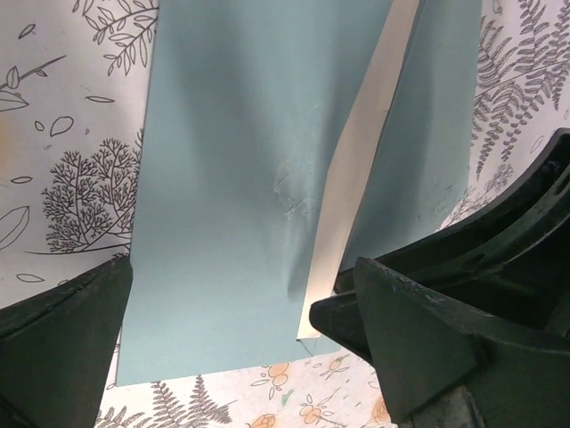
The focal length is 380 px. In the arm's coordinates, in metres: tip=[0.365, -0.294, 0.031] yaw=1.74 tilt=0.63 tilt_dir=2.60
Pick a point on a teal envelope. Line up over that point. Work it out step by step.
Teal envelope: at (223, 178)
Going straight down, the gripper lands at: (219, 244)
Error right in the image ≈ 0.002 m
Error up in the image ≈ 0.029 m
Image right, in the arm's axes = (cos(yaw), sin(yaw)) = (cos(1.74), sin(1.74)) = (-0.168, 0.986)
Image up, in the arm's axes = (-sin(yaw), cos(yaw)) = (-0.986, -0.168)
Move = error right · image right + error up · image up = 0.002 · (-0.168, 0.986) + 0.029 · (-0.986, -0.168) = (-0.029, -0.003) m
Goal = tip + move = (0.365, -0.294) + (-0.029, -0.003) = (0.336, -0.297) m
Length of the move = √((-0.029)² + (-0.003)²) = 0.029 m
Lined up before moving (within 0.02 m)? 0.029 ≥ 0.02, so no
